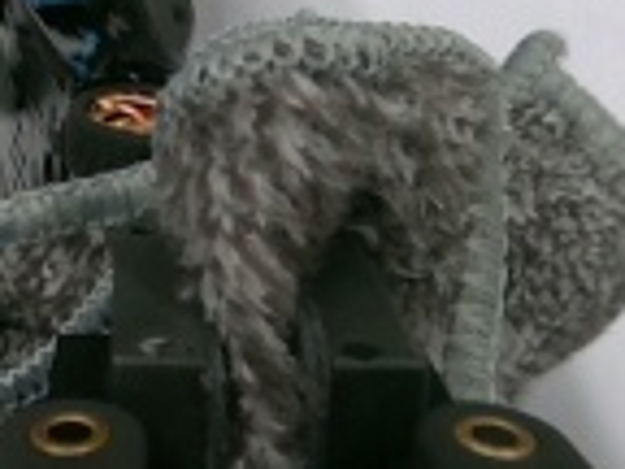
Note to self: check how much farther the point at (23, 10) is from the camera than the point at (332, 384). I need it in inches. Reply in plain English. With the point at (332, 384) set to zero depth, the point at (23, 10) sits at 3.9 inches.
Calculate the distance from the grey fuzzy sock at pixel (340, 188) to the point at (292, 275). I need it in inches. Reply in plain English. The segment joining the grey fuzzy sock at pixel (340, 188) and the point at (292, 275) has a length of 0.4 inches.
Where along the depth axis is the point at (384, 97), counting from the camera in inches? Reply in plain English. From the viewpoint of this photo, the point at (384, 97) is 3.7 inches away.
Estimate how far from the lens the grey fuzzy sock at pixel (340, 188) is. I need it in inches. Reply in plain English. Along the camera's viewing axis, the grey fuzzy sock at pixel (340, 188) is 3.6 inches out.
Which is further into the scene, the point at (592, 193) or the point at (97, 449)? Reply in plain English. Between the point at (592, 193) and the point at (97, 449), the one lying at greater depth is the point at (592, 193).
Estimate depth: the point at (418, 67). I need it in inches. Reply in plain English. The camera sees the point at (418, 67) at a depth of 3.9 inches.
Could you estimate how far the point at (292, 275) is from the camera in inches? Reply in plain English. The point at (292, 275) appears at a camera distance of 3.4 inches.
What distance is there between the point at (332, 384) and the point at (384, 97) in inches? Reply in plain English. The distance separating the point at (332, 384) and the point at (384, 97) is roughly 1.3 inches.
